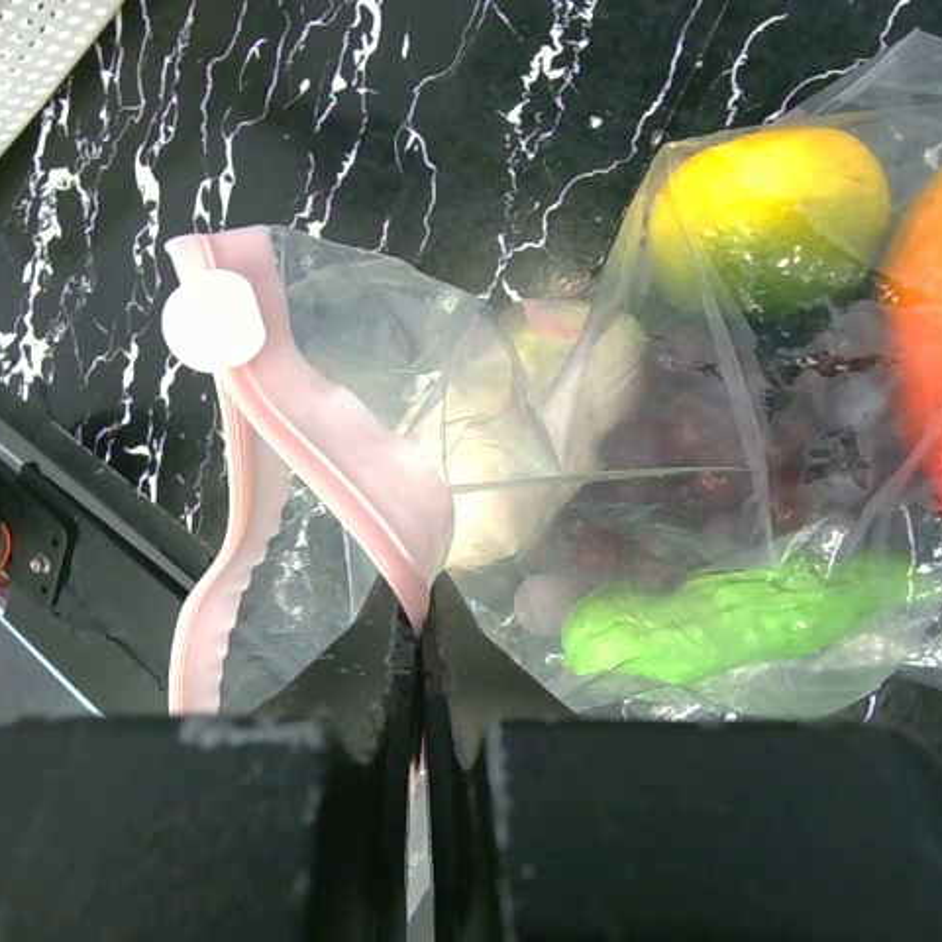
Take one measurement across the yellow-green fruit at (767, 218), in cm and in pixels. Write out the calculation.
Physical size ≈ 5.5 cm
Opposite edges: (744, 135), (793, 307)
Apparent size = √((793 - 744)² + (307 - 135)²) = 179 px
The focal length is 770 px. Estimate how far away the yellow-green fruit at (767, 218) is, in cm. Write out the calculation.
Distance = focal length · physical size / apparent size = 770 · 5.5 / 179 = 23.7 cm
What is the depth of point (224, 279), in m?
0.125
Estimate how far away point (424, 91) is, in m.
0.351
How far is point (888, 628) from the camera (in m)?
0.264
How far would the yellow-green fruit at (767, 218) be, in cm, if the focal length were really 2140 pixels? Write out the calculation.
Distance = focal length · physical size / apparent size = 2140 · 5.5 / 179 = 65.8 cm
